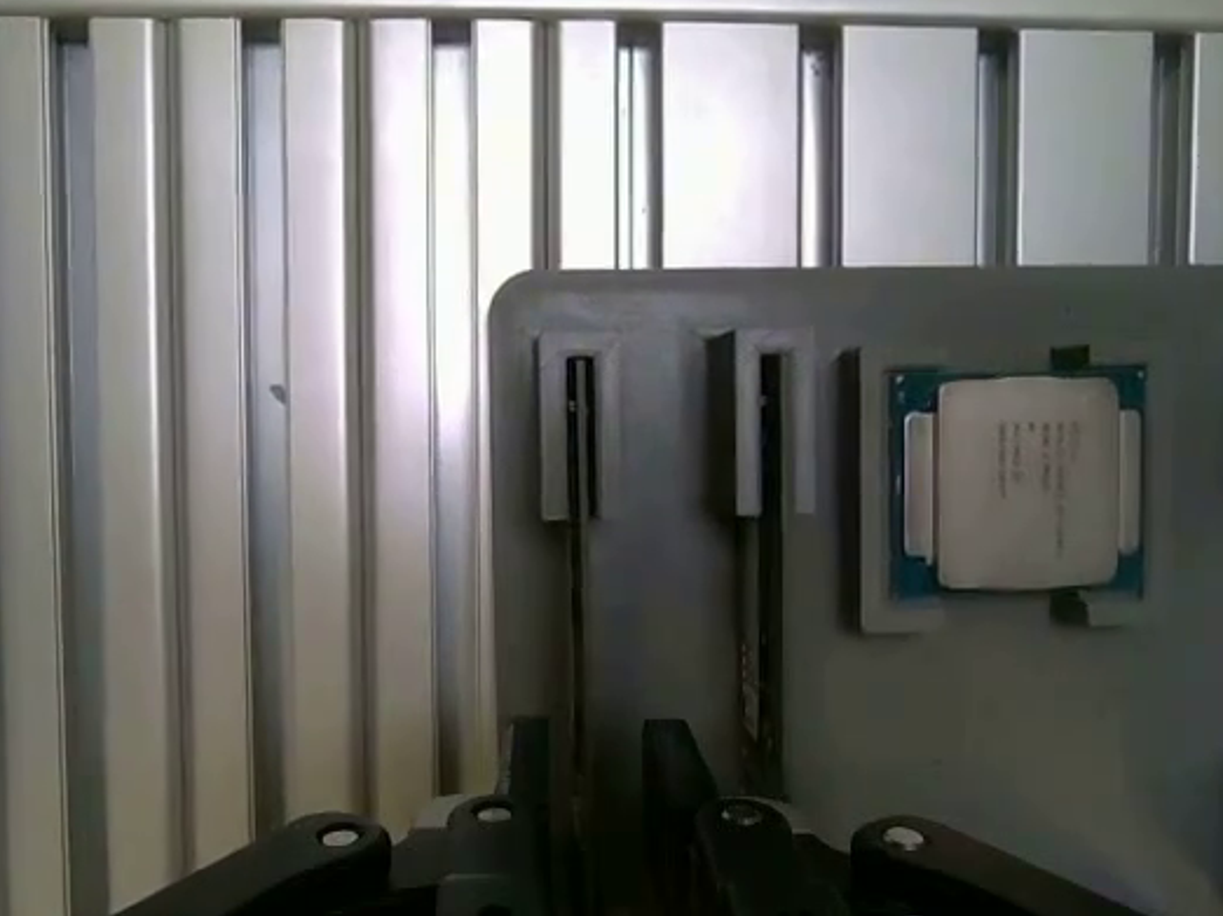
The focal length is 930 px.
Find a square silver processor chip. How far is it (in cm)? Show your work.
Pixel: (1027, 446)
Opposite edges: (1028, 378), (1028, 589)
Span in pixels = 589 - 378 = 211 px
Physical span ~ 4.2 cm
Depth = focal length * physical span / span in pixels = 930 * 4.2 / 211 = 18.5 cm
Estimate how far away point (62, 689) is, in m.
0.20
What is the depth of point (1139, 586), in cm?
18.8
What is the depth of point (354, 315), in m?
0.20
